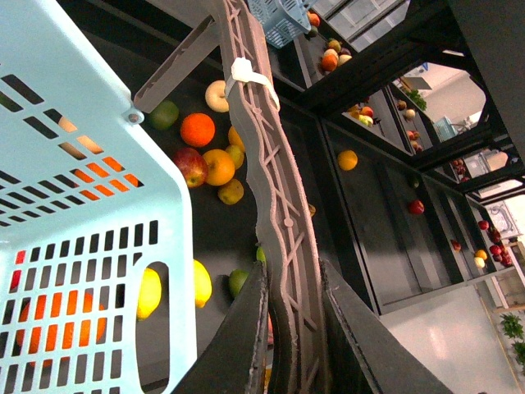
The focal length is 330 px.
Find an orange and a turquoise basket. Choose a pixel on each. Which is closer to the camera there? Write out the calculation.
Orange: pixel (198, 127), depth ≈ 71.7 cm
Turquoise basket: pixel (95, 208), depth ≈ 29.6 cm
Compare the depths: 29.6 < 71.7
Answer: turquoise basket
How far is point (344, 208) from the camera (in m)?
1.037
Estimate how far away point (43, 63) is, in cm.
18.6
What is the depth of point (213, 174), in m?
0.720
